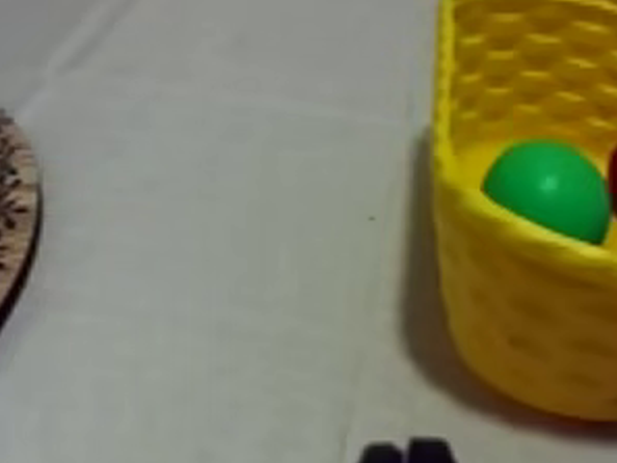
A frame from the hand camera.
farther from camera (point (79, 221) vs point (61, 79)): Point (61, 79)
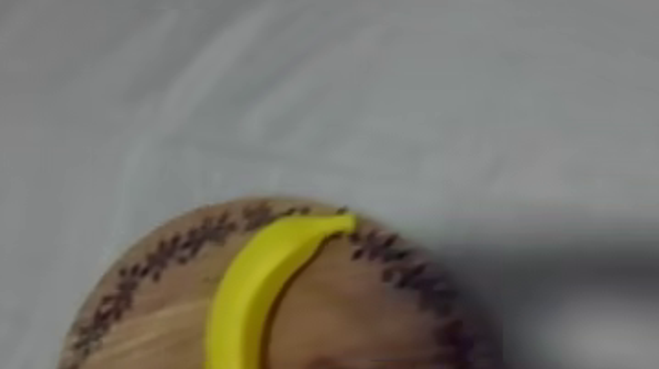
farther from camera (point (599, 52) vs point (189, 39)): Point (189, 39)
